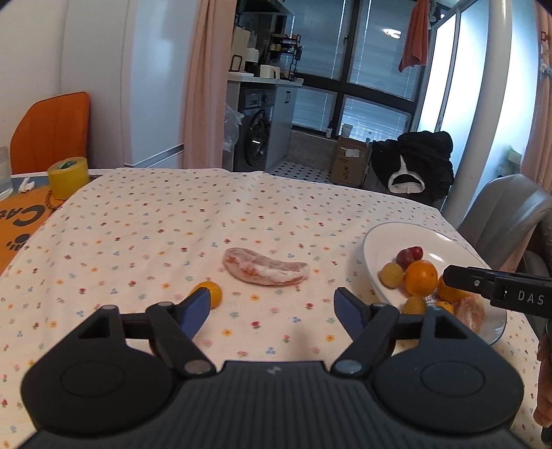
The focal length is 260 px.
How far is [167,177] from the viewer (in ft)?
1.411

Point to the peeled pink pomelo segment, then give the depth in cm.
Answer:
(264, 266), 24.4 cm

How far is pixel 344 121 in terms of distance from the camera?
8.301 feet

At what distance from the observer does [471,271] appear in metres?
0.158

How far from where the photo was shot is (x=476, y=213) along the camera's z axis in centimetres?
95.5

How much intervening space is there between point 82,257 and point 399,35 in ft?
9.777

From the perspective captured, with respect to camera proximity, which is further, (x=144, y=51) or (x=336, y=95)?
(x=336, y=95)

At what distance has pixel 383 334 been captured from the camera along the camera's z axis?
0.073 metres

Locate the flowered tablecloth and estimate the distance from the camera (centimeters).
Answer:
(145, 221), 31.1 centimeters

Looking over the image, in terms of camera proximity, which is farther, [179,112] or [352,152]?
[352,152]

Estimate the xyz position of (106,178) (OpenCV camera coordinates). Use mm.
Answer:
(-302, -95, 386)

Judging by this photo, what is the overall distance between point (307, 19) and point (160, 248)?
3.014 meters

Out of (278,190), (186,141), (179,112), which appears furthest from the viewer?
(186,141)

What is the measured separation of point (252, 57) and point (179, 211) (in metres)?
1.953

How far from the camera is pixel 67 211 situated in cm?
27.2

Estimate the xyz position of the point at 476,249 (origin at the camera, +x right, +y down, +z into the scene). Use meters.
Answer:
(0.950, 0.085, 0.923)

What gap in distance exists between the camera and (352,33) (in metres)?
1.982

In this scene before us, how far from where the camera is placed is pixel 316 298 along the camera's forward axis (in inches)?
9.71

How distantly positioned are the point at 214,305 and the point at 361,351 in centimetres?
16.9
